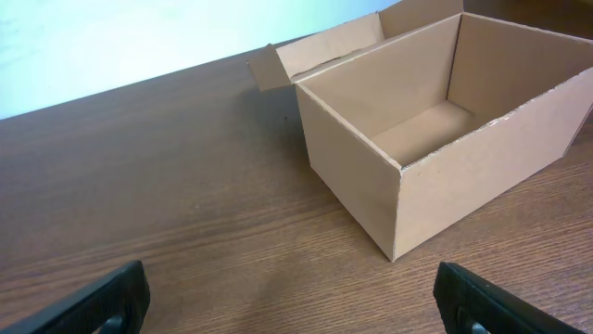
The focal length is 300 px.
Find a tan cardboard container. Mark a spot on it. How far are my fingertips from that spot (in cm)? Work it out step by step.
Where the fingertips would meet: pixel (293, 276), depth: about 9.5 cm
Tan cardboard container: pixel (446, 110), depth: about 35.4 cm
Ahead = object depth - fingertip depth = 35.4 - 9.5 = 25.9 cm
Right of the fingertips: about 18.1 cm
Down from the fingertips: about -10.0 cm
Distance = sqrt(ahead^2 + right^2 + down^2) = sqrt(25.9^2 + 18.1^2 + (-10.0)^2) = 33.1 cm
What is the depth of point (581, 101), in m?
0.222
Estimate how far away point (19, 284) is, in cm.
28.8
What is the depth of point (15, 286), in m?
0.287
